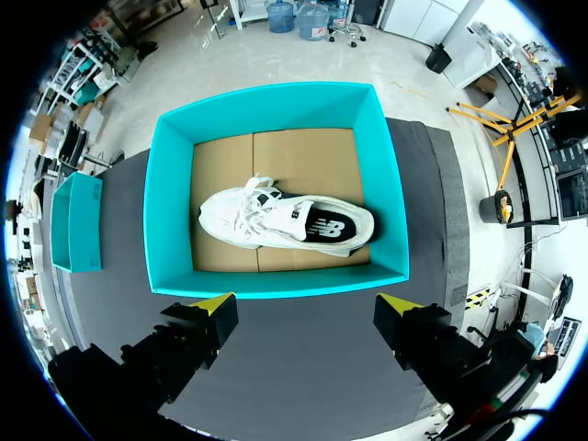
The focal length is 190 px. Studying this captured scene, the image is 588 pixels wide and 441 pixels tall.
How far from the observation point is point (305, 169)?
0.359 metres

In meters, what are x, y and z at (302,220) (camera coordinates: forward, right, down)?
(0.235, -0.005, -0.006)

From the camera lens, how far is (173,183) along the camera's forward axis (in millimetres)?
288

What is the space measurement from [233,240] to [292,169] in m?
0.173

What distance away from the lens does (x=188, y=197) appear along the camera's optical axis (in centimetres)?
34.6

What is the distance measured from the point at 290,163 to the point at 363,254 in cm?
22.2

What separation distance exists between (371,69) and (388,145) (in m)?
1.687

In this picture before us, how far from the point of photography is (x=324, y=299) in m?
0.353

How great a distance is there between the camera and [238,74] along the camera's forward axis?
1.182 m

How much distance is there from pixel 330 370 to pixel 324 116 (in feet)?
1.748

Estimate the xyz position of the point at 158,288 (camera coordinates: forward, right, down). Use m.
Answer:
(0.216, -0.223, 0.093)

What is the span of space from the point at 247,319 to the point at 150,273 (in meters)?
0.213

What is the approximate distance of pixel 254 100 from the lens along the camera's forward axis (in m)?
0.253

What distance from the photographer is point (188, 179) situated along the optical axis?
1.135 feet

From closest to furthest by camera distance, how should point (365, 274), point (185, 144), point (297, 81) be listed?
1. point (365, 274)
2. point (185, 144)
3. point (297, 81)

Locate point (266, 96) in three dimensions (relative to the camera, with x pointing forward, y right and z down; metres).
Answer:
(0.246, -0.062, -0.203)

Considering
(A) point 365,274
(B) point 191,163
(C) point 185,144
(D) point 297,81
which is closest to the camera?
(A) point 365,274

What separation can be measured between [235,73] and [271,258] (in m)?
1.696

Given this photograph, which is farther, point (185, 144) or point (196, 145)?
point (196, 145)

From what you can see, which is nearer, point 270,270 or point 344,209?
point 344,209

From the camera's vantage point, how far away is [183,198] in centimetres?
32.6

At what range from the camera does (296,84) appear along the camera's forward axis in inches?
9.05

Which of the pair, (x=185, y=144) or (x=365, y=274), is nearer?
(x=365, y=274)
